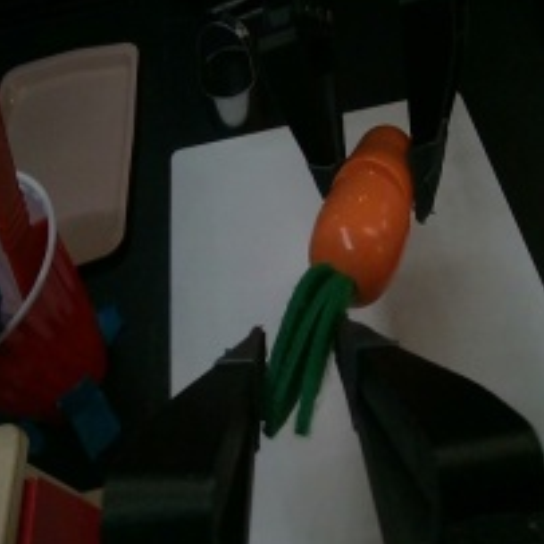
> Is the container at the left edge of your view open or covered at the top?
Open at the top
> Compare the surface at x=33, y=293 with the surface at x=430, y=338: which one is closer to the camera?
the surface at x=33, y=293
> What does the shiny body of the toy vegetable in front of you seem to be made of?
Smooth, glossy plastic
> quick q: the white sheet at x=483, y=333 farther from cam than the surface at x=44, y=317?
yes
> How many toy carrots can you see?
There is one toy carrot.
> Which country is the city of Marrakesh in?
Marrakesh is in Morocco.
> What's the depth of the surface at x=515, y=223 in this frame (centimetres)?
~32.9 cm
